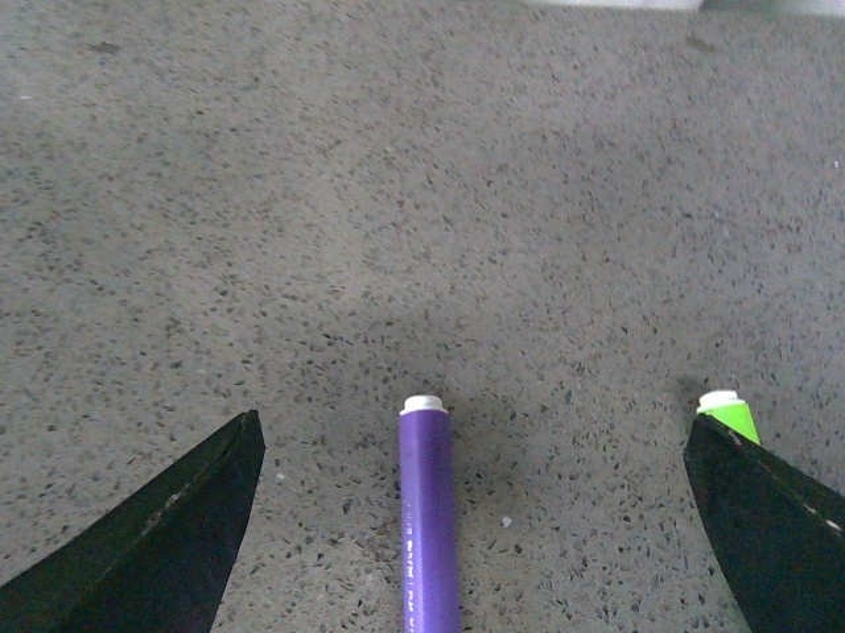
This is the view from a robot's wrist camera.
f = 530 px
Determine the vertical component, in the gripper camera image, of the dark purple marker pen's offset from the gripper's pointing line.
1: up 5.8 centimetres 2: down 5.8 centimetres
2
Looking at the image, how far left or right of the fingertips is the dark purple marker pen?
Left 0.7 centimetres.
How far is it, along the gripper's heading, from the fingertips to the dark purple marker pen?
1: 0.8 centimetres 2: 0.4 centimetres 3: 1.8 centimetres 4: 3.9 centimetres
3
